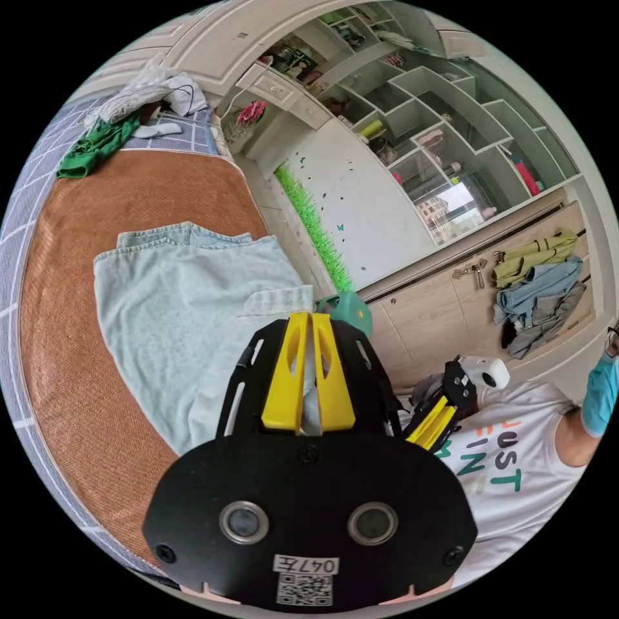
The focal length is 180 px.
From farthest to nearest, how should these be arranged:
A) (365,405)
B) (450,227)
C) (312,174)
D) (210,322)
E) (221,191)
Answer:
(312,174)
(450,227)
(221,191)
(210,322)
(365,405)

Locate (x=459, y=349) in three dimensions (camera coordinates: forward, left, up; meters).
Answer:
(1.306, -1.329, -0.307)

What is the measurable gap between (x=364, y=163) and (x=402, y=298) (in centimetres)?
127.0

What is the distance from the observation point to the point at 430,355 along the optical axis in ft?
4.89

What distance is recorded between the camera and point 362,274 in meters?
1.62

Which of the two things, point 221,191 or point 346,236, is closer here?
point 221,191

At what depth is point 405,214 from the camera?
1.22 metres

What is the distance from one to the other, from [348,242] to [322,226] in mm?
333

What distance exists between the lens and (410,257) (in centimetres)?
131.8

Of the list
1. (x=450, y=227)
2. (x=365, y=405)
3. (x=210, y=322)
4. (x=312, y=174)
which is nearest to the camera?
(x=365, y=405)

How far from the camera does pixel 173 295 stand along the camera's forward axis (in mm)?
323

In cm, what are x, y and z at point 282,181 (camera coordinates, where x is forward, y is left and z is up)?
(176.4, 34.0, 155.4)

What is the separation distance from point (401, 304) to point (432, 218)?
0.79 meters

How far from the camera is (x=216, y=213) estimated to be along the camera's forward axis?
1.588ft

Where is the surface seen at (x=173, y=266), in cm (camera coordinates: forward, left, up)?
(33.2, 31.2, 11.0)

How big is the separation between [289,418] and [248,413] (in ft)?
0.05

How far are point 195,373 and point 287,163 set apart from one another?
7.519ft

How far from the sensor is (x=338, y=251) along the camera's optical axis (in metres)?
1.68

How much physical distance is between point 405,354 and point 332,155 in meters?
2.10

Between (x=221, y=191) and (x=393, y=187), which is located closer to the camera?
(x=221, y=191)

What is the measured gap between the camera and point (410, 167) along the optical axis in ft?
3.76

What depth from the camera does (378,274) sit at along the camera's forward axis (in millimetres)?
1528
